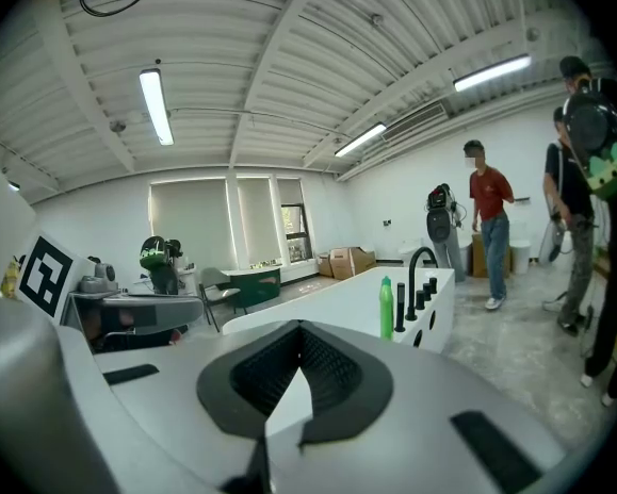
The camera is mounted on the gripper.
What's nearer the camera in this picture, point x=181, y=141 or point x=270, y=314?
Point x=270, y=314.
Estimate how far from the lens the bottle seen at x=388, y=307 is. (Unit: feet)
1.5 ft.
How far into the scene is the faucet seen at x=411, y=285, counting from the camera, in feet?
1.8 ft.
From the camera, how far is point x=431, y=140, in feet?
7.7 ft.
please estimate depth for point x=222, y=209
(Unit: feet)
9.6 ft.
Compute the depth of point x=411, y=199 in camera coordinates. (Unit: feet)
10.0 ft.
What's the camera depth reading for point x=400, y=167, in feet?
10.1 ft.
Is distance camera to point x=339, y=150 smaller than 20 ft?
Yep.
